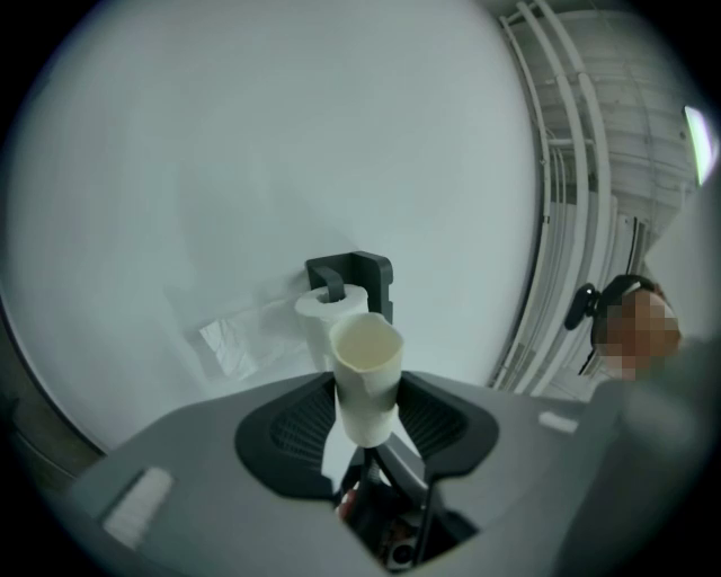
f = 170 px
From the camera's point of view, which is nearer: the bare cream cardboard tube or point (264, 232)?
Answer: the bare cream cardboard tube
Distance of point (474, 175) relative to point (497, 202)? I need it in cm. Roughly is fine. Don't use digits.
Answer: thirteen centimetres
